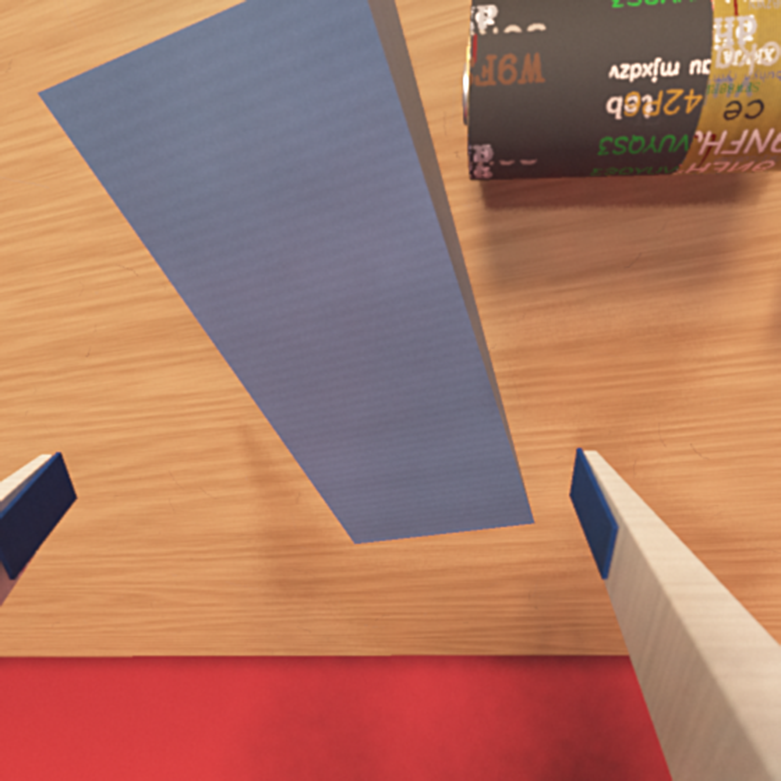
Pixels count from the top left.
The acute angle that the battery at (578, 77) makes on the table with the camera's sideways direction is 4 degrees.
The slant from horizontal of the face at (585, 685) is 90 degrees.
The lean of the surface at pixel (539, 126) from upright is 75 degrees.
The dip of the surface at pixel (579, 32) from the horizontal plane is 36 degrees.
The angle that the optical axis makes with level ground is 56 degrees.
